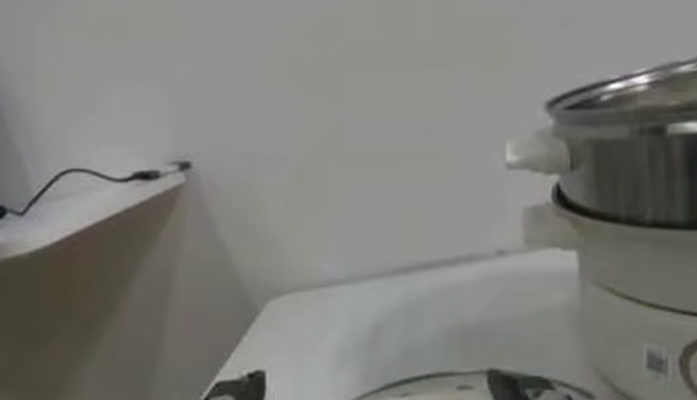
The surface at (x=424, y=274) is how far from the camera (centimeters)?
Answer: About 78.3 cm from the camera.
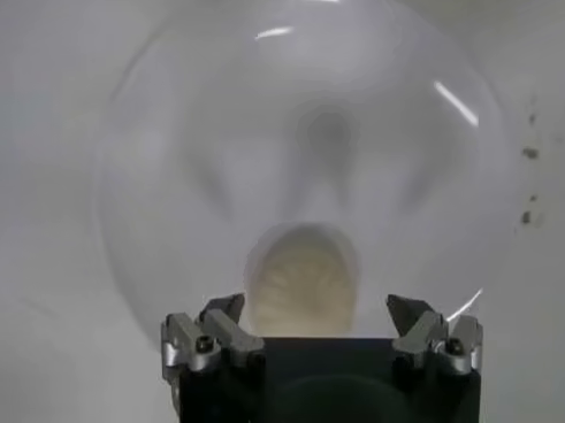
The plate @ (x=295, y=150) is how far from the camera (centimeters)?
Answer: About 30.1 cm from the camera.
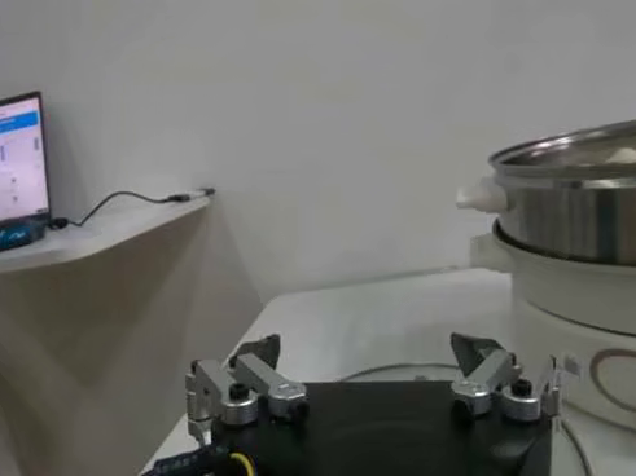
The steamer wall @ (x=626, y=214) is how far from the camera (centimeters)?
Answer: About 27.5 cm from the camera.
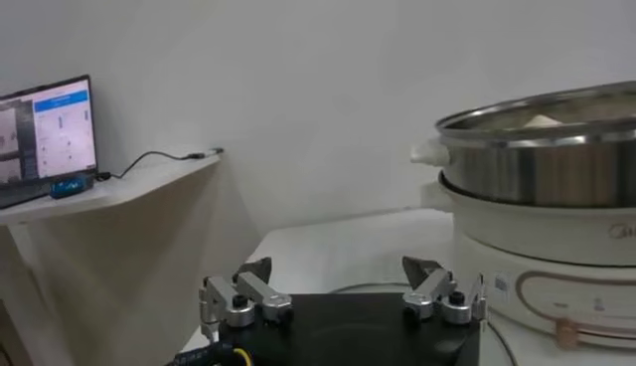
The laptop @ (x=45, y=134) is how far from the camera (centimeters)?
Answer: About 80.3 cm from the camera.
